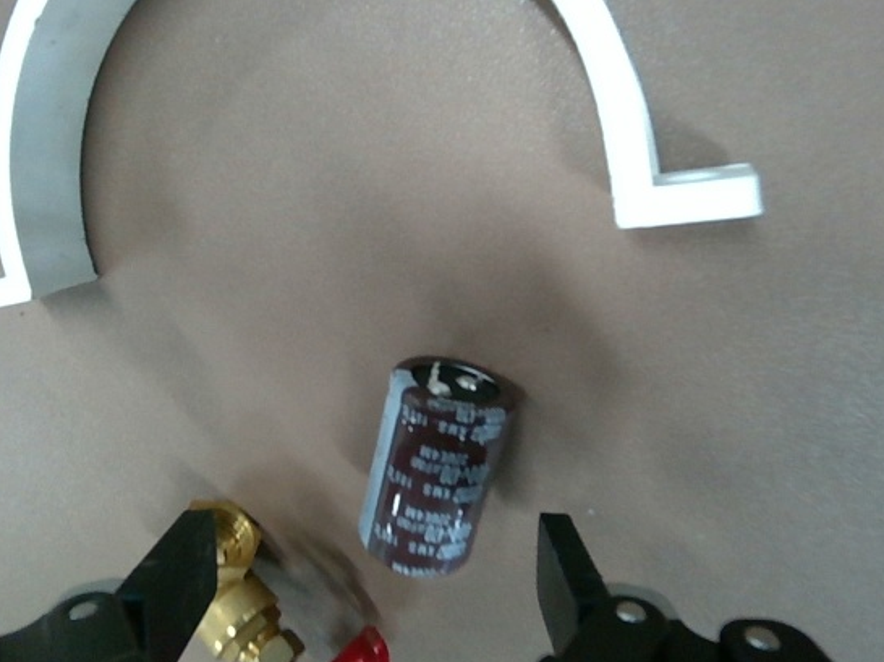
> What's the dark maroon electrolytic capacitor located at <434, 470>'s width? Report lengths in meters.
0.028 m.
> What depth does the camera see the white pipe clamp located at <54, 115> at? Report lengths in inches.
6.3 in.
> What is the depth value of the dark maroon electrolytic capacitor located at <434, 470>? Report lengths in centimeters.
14.2 cm.
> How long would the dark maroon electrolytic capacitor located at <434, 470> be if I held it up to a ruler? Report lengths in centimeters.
5.3 cm.
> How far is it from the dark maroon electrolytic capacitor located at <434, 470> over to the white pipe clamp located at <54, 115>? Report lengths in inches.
5.2 in.
